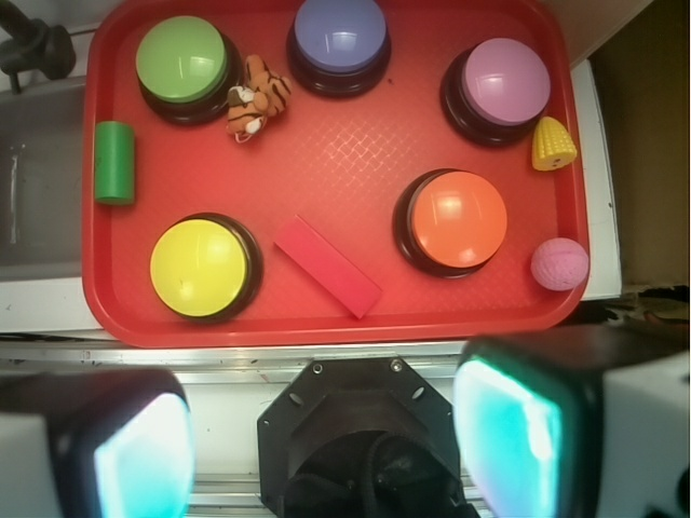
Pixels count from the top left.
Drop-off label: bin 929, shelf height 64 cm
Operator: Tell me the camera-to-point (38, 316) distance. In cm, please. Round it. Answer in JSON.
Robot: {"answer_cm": 29}
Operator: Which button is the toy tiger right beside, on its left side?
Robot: The green button.
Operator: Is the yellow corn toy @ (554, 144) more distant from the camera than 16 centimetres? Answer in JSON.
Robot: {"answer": true}
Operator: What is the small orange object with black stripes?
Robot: It is a small toy tiger.
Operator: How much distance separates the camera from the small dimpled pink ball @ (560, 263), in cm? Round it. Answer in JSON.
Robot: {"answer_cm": 26}
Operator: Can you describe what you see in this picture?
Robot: I see a red tray seen from above, holding several colourful round buttons with dark bases and a few small toys and blocks, with parts of a gripper at the bottom.
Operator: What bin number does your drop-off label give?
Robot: Bin 929.
